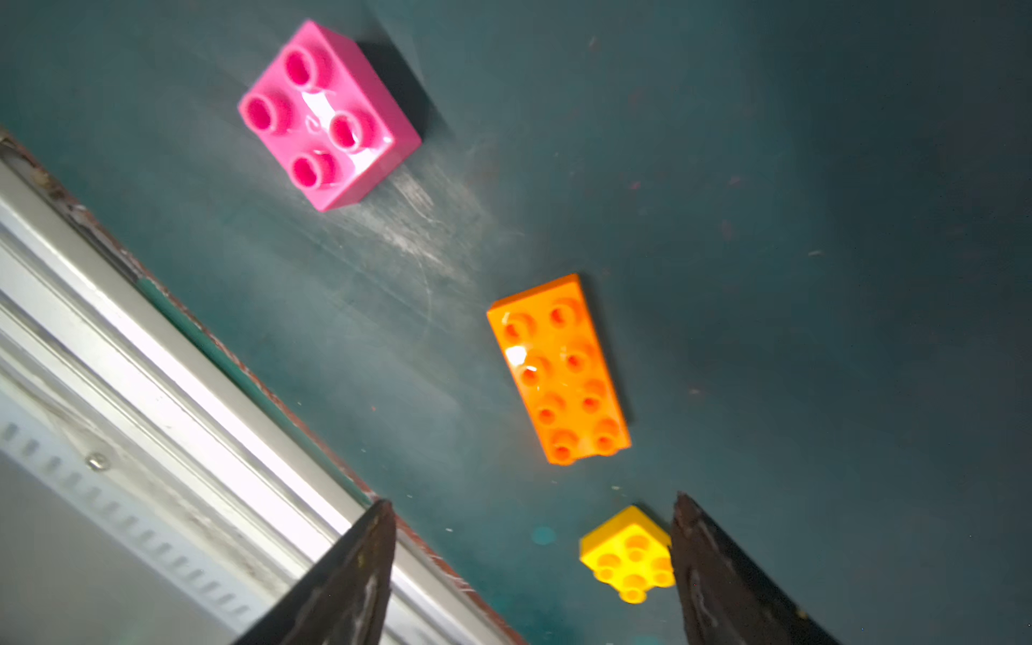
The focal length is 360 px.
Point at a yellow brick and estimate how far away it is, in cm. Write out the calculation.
Location: (629, 552)
Opposite edges: (607, 521), (652, 588)
Size in the image = √((652 - 607)² + (588 - 521)²) = 81 px
Physical size ≈ 3.5 cm
Depth = focal length × physical size / size in the image = 360 × 3.5 / 81 = 15.6 cm
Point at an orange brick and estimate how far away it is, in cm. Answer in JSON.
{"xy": [558, 368], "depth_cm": 12.3}
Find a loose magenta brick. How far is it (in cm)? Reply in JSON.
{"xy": [330, 114], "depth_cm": 9.4}
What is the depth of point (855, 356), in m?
0.120
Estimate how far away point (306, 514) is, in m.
0.184
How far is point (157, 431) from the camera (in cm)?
17.2
